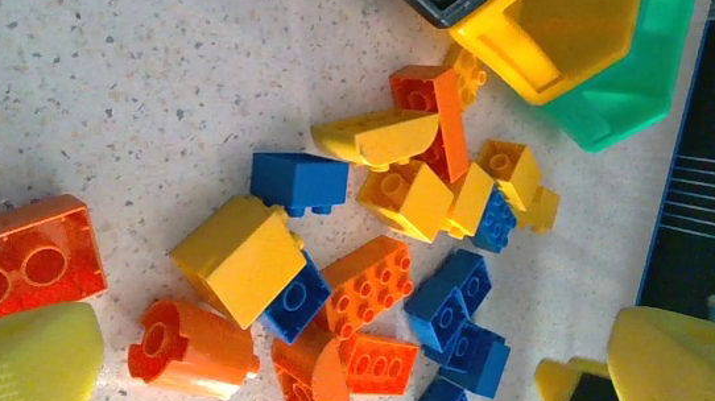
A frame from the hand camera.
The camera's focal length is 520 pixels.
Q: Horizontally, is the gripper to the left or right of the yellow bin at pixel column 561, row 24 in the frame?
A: left
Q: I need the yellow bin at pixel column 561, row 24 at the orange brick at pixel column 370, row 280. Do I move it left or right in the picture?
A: left
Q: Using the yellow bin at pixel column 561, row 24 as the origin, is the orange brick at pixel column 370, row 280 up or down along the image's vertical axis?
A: down
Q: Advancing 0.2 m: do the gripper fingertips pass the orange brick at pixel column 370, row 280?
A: yes
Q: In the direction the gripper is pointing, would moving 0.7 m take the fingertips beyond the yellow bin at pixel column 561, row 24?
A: yes
